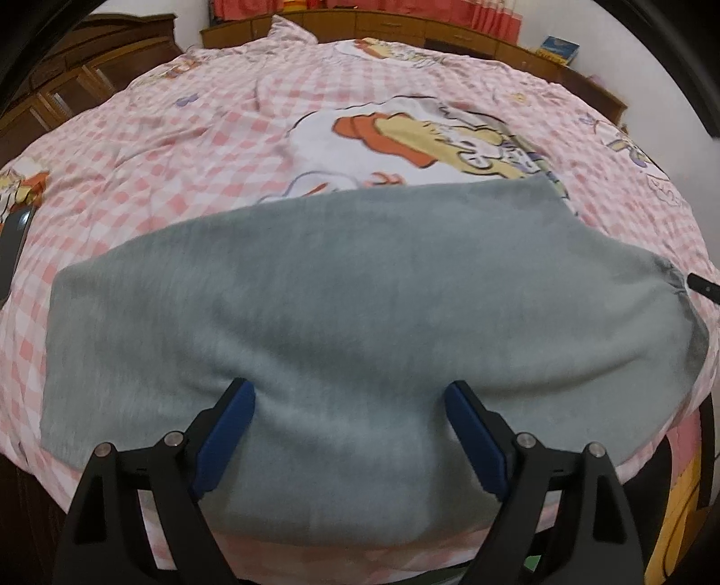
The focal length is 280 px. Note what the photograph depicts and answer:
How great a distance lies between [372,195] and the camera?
14.5 centimetres

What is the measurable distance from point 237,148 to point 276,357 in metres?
0.24

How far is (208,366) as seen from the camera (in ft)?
0.38

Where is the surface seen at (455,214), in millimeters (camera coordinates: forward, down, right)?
(145, -53, 62)

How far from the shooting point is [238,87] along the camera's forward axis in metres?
0.33

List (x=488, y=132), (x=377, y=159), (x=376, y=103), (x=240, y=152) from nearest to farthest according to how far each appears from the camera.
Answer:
1. (x=377, y=159)
2. (x=240, y=152)
3. (x=488, y=132)
4. (x=376, y=103)

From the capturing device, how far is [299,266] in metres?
0.13

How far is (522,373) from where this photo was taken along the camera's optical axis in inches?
4.60

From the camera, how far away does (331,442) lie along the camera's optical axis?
0.349 ft

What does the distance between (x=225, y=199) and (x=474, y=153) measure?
22.4cm

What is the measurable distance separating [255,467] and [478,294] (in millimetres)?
135

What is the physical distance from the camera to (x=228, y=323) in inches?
4.83

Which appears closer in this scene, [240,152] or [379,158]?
[379,158]

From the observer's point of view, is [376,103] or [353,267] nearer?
[353,267]

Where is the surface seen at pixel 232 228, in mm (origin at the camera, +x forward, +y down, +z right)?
(133, -41, -62)

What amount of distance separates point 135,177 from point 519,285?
1.205 feet

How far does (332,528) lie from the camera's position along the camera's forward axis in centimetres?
9.3

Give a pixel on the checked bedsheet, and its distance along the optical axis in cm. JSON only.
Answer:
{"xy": [216, 149], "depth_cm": 24.2}
